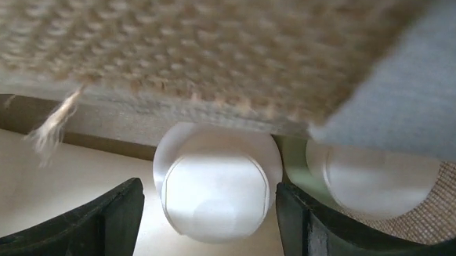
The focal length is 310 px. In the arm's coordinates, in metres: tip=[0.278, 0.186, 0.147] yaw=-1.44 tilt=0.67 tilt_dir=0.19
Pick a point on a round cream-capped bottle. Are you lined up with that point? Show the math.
Round cream-capped bottle: at (215, 190)
Spot straight below the gripper: (215, 183)
Error right in the picture ≈ 0.002 m
Error up in the picture ≈ 0.004 m
Picture right, in the arm's axes = (cos(yaw), sin(yaw)) = (cos(-1.44), sin(-1.44)) = (0.130, -0.991)
Picture up, in the arm's axes = (-sin(yaw), cos(yaw)) = (0.991, 0.130)
Move = error right × picture right + error up × picture up = 0.002 × (0.130, -0.991) + 0.004 × (0.991, 0.130) = (0.004, -0.001) m
New position = tip + move = (0.278, 0.186) + (0.004, -0.001) = (0.282, 0.185) m
Length of the move = √(0.004² + (-0.001)²) = 0.004 m
Lined up (within 0.02 m)? 0.004 < 0.02, so yes
